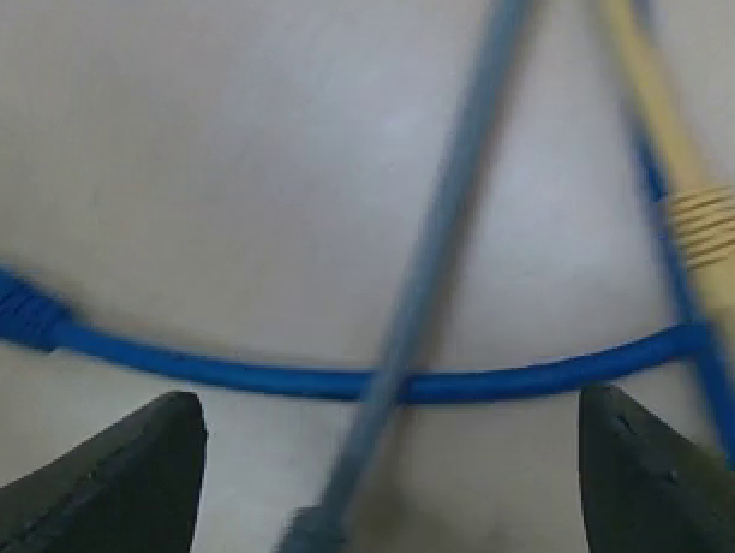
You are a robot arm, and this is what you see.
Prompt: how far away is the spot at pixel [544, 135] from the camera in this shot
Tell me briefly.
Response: The z-distance from the camera to the spot at pixel [544, 135] is 18.6 centimetres.

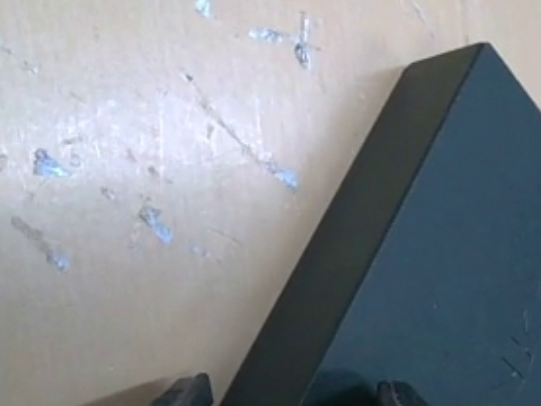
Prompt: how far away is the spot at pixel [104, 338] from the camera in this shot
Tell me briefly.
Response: The z-distance from the camera to the spot at pixel [104, 338] is 14.1 centimetres.

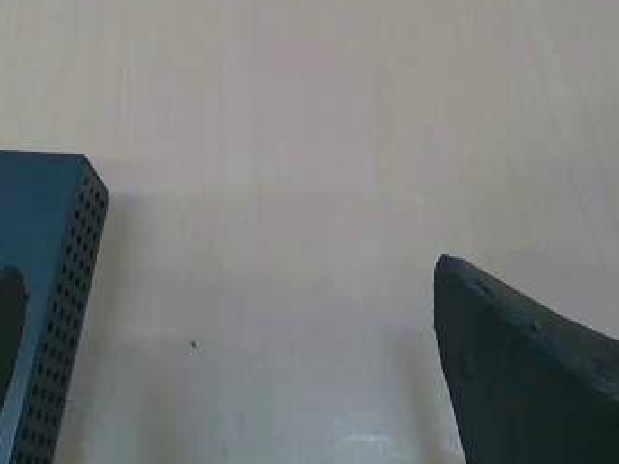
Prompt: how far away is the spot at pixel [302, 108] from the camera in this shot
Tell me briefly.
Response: The z-distance from the camera to the spot at pixel [302, 108] is 21.5 centimetres.

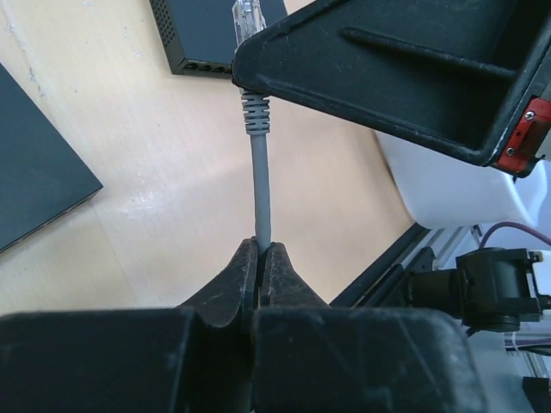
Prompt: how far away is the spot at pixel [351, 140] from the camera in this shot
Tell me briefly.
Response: The z-distance from the camera to the spot at pixel [351, 140] is 45.4 centimetres.

